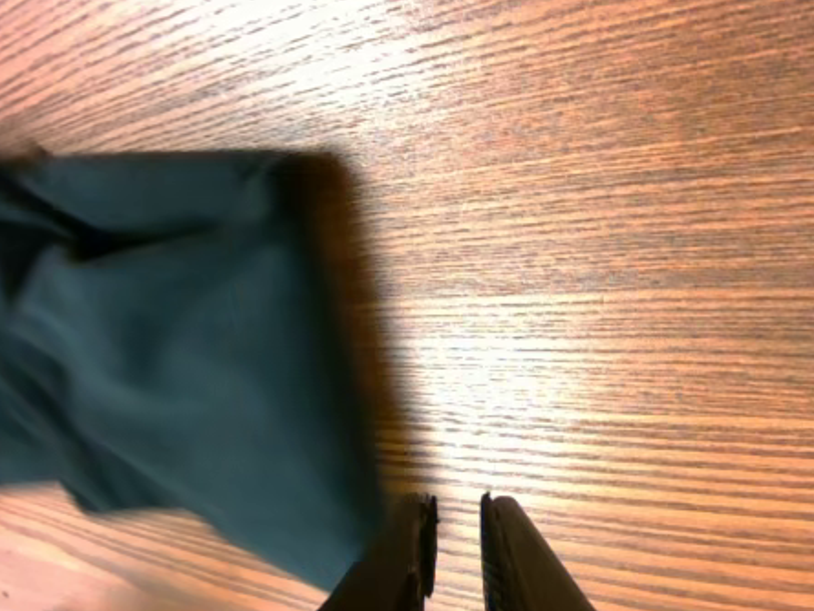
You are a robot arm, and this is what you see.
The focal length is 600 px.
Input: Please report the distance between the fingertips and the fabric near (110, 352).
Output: The fingertips are 0.170 meters from the fabric near (110, 352).
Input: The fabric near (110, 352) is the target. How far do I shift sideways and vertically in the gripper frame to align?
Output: The alignment correction needed for the fabric near (110, 352) in the gripper frame is 0.124 meters left and 0.032 meters down.
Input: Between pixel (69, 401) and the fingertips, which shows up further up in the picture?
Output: Pixel (69, 401) is further up in the picture.
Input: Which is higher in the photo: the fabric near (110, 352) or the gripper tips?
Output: The fabric near (110, 352) is higher in the photo.
